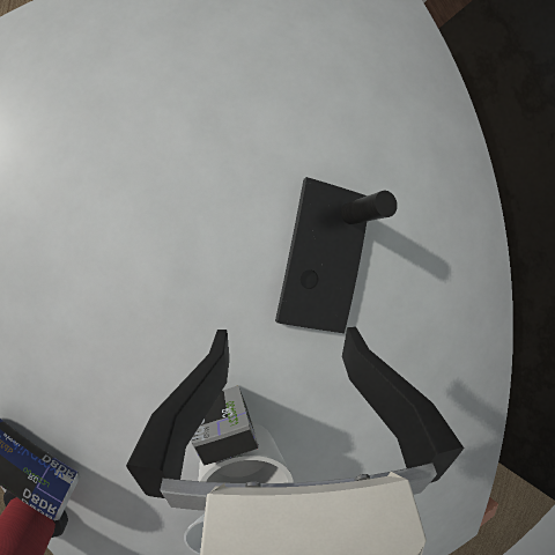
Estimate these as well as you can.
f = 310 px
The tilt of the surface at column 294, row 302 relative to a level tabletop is 0 deg.
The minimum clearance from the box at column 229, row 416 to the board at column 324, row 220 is 3 in.
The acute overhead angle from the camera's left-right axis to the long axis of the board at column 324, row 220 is 78 deg.
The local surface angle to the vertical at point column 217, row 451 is 90 deg.
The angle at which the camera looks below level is 76 deg.
